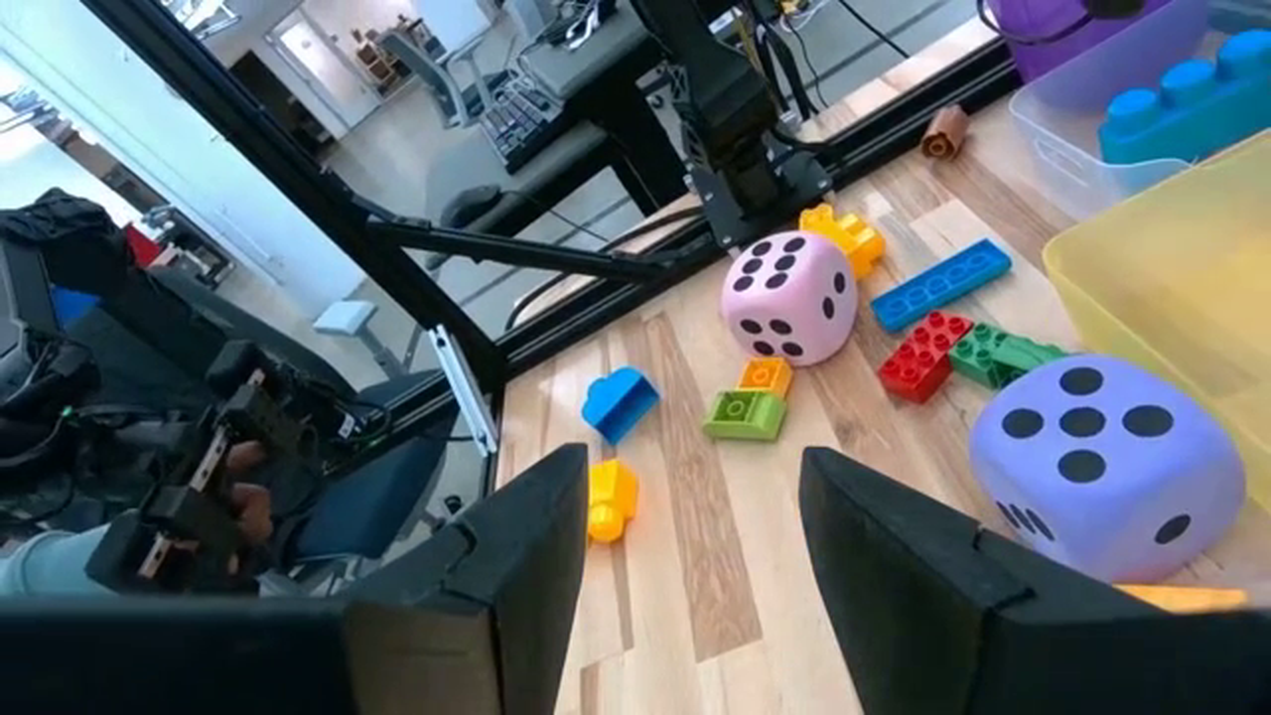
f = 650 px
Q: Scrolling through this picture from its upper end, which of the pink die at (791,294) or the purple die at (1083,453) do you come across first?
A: The pink die.
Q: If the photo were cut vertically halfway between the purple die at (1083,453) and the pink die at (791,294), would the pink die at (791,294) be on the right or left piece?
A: Left.
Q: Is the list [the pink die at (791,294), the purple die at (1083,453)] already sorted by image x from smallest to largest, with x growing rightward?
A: Yes.
